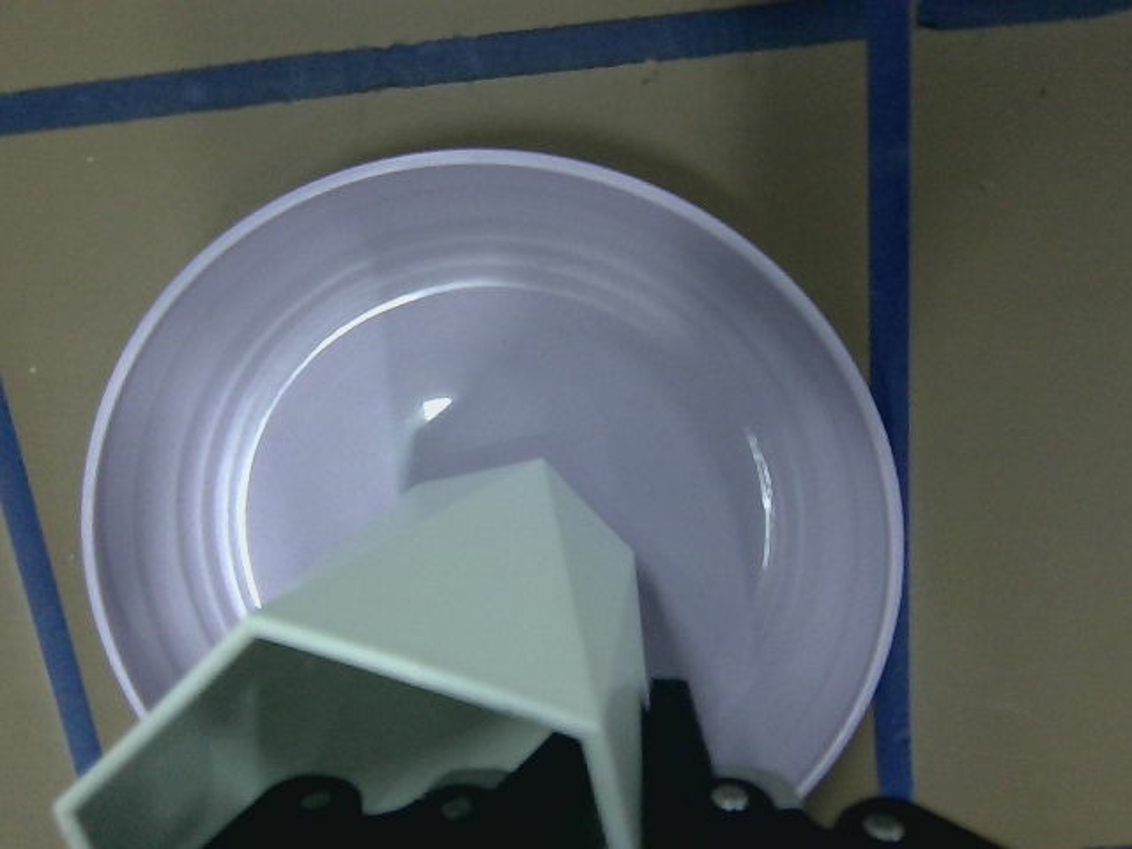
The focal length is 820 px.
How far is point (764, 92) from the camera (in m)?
0.19
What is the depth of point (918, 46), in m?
0.19
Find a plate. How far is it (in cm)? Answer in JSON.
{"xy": [427, 317], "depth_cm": 20.6}
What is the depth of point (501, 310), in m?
0.20
